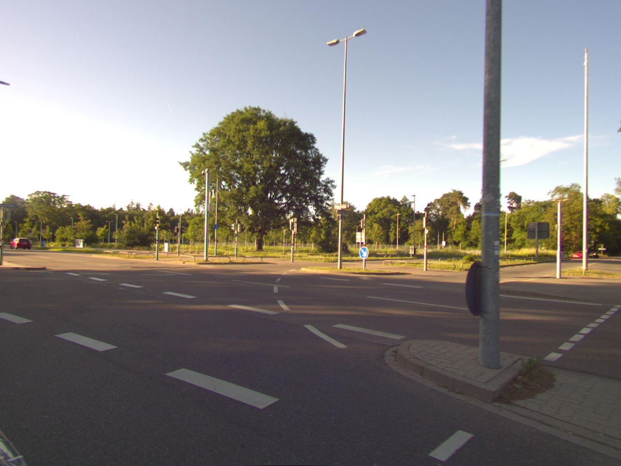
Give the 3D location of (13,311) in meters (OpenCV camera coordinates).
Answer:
(-6.10, 1.56, 7.66)

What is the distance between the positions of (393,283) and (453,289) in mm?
2152

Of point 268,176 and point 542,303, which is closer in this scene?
point 542,303

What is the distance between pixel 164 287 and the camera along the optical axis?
37.9ft

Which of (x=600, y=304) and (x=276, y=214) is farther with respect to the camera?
(x=276, y=214)

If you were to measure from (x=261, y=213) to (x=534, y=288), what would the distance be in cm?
3861

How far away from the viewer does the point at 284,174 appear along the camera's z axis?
5035 centimetres

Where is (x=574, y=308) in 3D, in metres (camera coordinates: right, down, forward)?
(6.09, 1.68, 9.28)

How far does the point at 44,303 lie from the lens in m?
8.60

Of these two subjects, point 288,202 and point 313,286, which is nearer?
point 313,286

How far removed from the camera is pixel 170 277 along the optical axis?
15.4 m

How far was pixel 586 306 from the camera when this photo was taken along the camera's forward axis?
9515 mm

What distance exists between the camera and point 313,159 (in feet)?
169

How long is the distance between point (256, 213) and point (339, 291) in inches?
1536

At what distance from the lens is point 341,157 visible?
20454 mm

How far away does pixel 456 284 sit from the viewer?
15094 mm

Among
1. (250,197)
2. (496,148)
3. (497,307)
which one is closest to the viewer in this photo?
(496,148)

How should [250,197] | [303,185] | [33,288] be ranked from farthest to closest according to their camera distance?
1. [303,185]
2. [250,197]
3. [33,288]

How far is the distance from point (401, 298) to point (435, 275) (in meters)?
10.7

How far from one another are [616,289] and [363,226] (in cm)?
1447

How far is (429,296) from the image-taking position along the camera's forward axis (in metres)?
10.6

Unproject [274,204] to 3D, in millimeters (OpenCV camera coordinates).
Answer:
(-5146, -3926, 54014)

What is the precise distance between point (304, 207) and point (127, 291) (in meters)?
46.2
